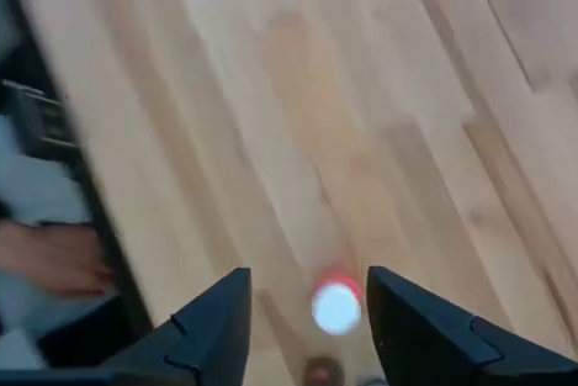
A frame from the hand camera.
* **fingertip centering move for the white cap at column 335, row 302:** 2.2 centimeters right, 7.4 centimeters down
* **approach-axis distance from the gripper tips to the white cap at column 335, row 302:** 11.1 centimeters
